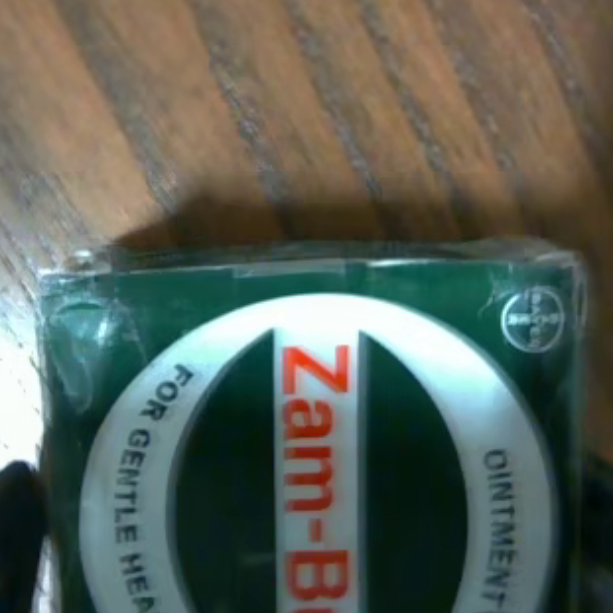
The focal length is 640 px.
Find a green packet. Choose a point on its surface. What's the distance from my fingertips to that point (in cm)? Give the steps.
Where the fingertips would meet: pixel (264, 506), depth: about 9.5 cm
Green packet: pixel (314, 393), depth: about 7.0 cm
Forward = object depth - fingertip depth = 7.0 - 9.5 = -2.5 cm
Right of the fingertips: about 0.5 cm
Down from the fingertips: about -2.1 cm
Total distance = sqrt(forward^2 + right^2 + down^2) = sqrt((-2.5)^2 + 0.5^2 + (-2.1)^2) = 3.3 cm
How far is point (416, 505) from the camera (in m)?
0.07
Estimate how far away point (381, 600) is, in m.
0.07
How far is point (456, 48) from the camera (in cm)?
9.4
